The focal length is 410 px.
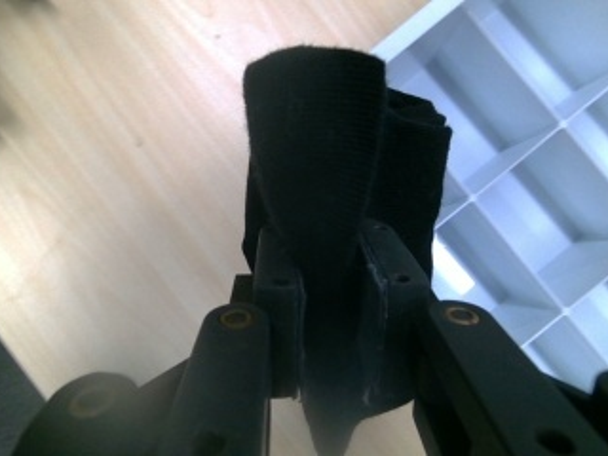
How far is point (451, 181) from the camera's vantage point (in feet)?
0.697

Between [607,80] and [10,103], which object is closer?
[607,80]

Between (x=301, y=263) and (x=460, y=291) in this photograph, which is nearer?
(x=301, y=263)

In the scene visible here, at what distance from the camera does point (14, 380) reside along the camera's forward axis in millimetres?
336

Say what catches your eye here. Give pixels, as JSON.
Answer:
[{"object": "folded black cloth", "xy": [331, 151]}]

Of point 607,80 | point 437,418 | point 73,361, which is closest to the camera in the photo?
point 437,418

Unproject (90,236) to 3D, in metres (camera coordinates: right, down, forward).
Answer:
(-0.138, 0.006, 0.261)

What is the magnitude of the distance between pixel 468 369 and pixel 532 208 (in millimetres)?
238

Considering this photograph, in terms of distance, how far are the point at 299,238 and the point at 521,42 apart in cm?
25.4

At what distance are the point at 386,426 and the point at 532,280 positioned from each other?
12.8 cm

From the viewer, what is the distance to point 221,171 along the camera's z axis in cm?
26.2

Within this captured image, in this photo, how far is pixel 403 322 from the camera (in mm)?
78

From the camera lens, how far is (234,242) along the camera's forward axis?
26.2cm

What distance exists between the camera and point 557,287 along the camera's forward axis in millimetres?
230

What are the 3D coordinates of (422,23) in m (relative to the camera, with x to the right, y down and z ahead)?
(0.052, -0.090, 0.183)

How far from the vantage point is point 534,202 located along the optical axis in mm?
262

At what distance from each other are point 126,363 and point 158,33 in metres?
0.214

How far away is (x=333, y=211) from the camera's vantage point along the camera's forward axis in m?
0.083
